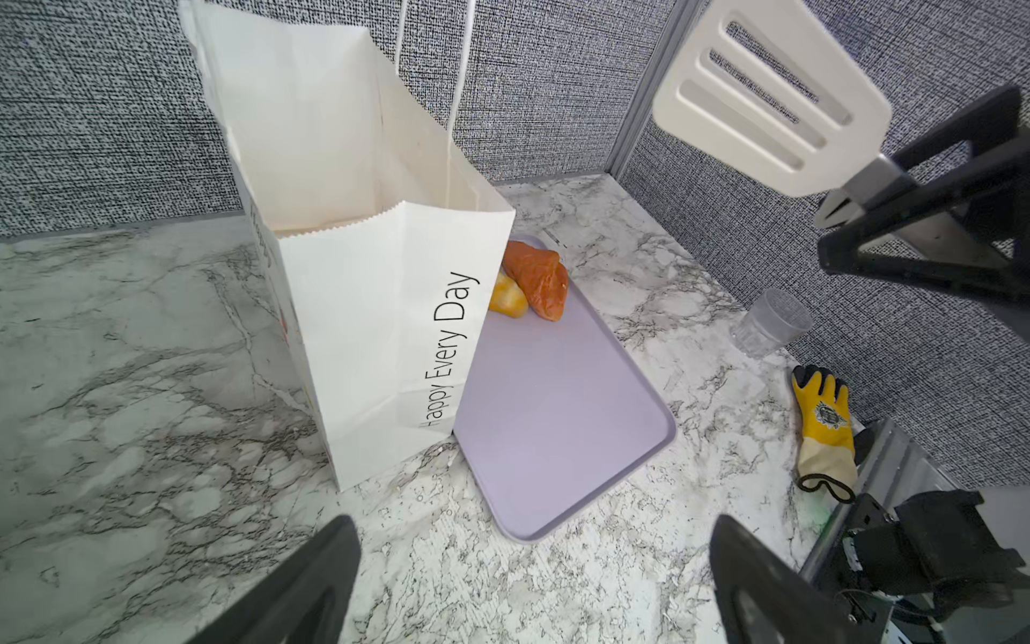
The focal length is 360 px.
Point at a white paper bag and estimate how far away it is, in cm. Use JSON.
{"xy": [362, 312], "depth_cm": 18.4}
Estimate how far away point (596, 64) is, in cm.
68.3
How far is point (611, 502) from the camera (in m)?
0.395
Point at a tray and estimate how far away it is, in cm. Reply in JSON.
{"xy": [546, 412], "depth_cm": 43.1}
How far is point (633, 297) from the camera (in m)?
0.615
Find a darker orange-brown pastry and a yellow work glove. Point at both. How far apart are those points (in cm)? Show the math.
Darker orange-brown pastry: pixel (538, 279), depth: about 50.7 cm
Yellow work glove: pixel (825, 435), depth: about 51.6 cm
Gap across the image: about 46.0 cm
Depth gap = 51.6 - 50.7 = 0.9 cm
Straight-line distance = sqrt(gap across the image^2 + depth gap^2) = sqrt(46.0^2 + 0.9^2) = 46.0 cm
